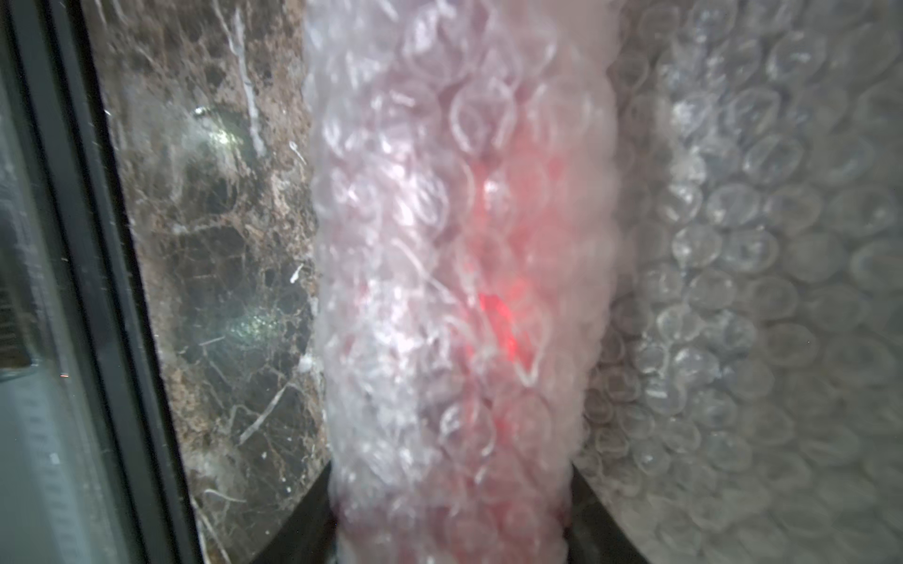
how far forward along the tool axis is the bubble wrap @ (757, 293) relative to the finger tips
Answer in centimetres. 1.0
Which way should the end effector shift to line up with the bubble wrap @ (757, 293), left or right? right
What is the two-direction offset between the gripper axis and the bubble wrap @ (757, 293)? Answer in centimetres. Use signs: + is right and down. 7.9, -4.8
